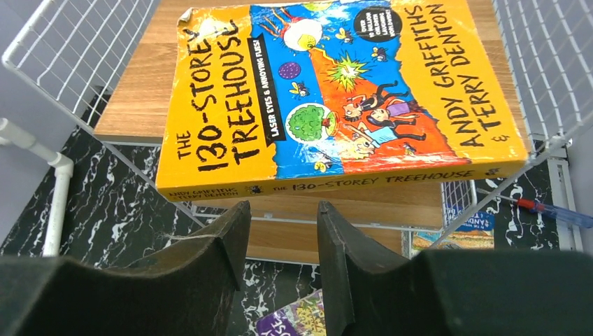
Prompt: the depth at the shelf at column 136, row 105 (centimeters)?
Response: ~22.4 cm

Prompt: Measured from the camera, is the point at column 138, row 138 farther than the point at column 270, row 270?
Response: No

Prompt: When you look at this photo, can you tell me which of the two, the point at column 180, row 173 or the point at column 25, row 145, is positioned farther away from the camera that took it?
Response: The point at column 25, row 145

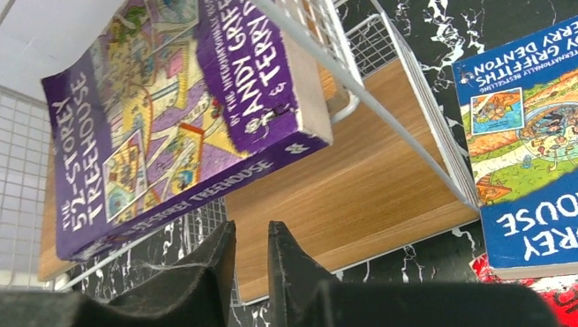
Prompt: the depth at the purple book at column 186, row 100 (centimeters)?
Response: ~18.0 cm

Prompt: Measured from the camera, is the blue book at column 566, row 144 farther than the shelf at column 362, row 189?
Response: No

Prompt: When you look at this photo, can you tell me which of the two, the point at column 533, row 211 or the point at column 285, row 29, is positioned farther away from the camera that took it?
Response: The point at column 533, row 211

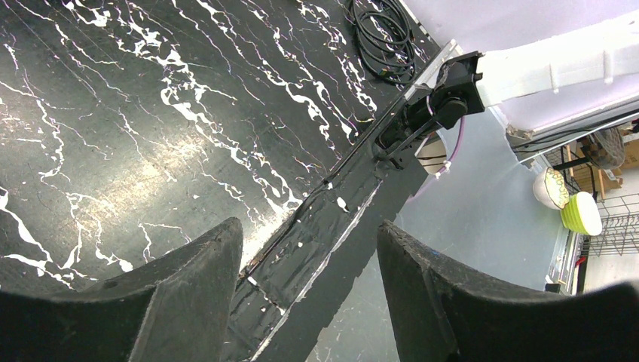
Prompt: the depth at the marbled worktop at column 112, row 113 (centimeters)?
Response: ~34.6 cm

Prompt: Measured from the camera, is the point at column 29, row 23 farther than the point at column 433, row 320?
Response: Yes

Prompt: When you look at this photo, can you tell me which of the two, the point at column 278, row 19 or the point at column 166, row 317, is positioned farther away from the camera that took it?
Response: The point at column 278, row 19

